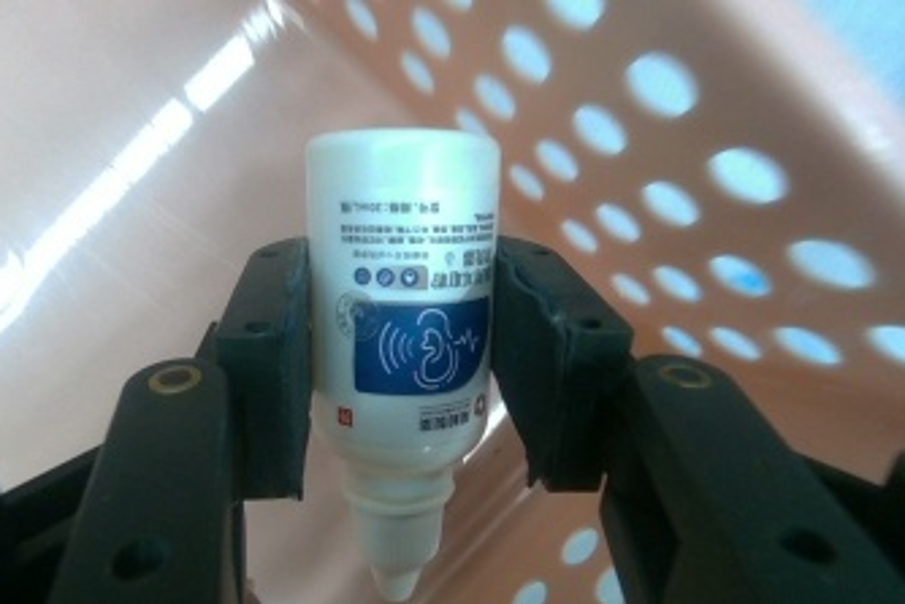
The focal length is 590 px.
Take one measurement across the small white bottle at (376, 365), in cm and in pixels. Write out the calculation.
Real size ~ 2.9 cm
Opposite edges: (315, 365), (489, 365)
Size in pixels = 489 - 315 = 174 px
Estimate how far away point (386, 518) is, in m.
0.100
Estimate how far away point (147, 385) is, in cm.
7.4
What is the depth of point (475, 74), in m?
0.098
